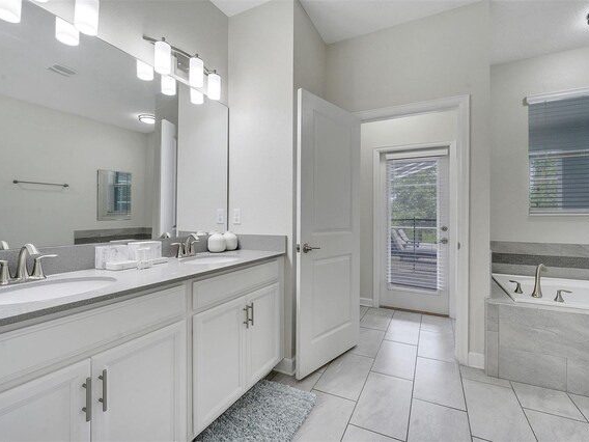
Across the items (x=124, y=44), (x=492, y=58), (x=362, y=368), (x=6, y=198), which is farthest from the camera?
(x=492, y=58)

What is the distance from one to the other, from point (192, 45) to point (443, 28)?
2008 millimetres

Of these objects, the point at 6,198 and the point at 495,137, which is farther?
the point at 495,137

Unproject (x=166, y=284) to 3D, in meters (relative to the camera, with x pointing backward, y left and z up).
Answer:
(-1.20, 0.55, -0.27)

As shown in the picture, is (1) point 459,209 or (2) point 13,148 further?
(1) point 459,209

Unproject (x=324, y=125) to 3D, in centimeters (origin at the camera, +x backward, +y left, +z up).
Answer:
(-217, -23, 74)

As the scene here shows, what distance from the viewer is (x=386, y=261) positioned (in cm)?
359

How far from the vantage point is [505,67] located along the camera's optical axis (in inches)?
116

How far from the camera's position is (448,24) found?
2286 millimetres

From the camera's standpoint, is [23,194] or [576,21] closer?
[23,194]

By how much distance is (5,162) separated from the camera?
1171 mm

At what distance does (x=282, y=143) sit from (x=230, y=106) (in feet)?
2.11

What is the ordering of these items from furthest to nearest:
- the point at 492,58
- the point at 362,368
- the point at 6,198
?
the point at 492,58, the point at 362,368, the point at 6,198

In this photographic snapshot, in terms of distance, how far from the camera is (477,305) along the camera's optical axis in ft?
7.11

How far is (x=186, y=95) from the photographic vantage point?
204cm

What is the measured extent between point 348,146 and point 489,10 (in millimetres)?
1541

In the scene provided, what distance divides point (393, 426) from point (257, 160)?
1946 millimetres

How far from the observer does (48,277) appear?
121cm

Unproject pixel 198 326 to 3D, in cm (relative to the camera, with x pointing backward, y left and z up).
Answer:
(-134, 46, -50)

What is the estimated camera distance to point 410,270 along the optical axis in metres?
3.47

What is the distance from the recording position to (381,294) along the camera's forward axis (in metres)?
3.58

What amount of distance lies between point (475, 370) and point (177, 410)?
210 centimetres

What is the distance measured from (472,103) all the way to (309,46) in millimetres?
1403
